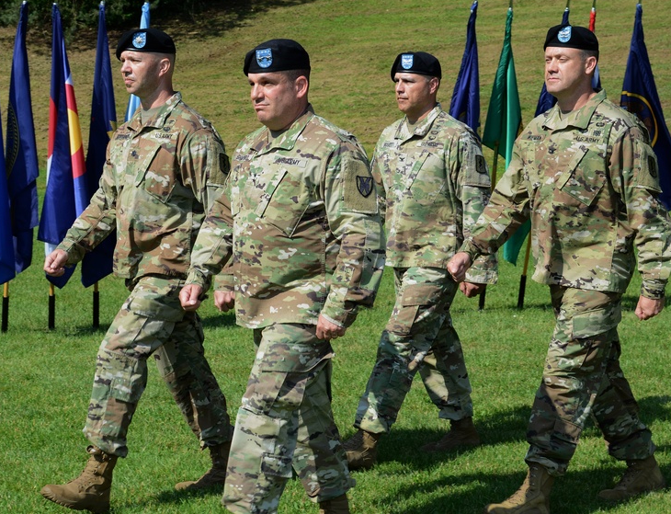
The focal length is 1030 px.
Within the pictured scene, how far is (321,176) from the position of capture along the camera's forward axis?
4.83m

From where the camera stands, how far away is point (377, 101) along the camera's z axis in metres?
32.7

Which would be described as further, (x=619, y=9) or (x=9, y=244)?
(x=619, y=9)

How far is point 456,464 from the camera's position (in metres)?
6.55

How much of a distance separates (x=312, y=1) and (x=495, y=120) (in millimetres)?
36120

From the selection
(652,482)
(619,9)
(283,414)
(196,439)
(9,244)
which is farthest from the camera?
(619,9)

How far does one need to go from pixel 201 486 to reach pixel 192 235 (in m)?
1.48

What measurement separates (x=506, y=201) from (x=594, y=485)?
5.78ft

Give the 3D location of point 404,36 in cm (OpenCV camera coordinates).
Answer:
(267, -851, 4015)

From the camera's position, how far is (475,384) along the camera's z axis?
28.1ft

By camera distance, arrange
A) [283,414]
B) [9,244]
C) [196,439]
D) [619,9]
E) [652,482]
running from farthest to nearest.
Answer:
[619,9], [9,244], [196,439], [652,482], [283,414]

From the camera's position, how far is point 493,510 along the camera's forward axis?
5.37 metres

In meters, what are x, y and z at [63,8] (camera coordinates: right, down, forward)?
(-10.40, -9.50, 39.59)

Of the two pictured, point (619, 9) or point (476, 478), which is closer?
point (476, 478)

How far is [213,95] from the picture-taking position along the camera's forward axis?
115ft

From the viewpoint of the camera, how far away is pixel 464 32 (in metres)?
38.6

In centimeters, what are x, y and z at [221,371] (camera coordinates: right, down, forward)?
(-98, 99, 892)

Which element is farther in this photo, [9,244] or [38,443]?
[9,244]

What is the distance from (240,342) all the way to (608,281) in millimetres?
5112

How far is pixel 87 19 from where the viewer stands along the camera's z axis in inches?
1577

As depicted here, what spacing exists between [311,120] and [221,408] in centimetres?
204

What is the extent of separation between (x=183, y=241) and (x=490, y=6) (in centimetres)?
3952

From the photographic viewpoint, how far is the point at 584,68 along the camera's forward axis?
5660 millimetres
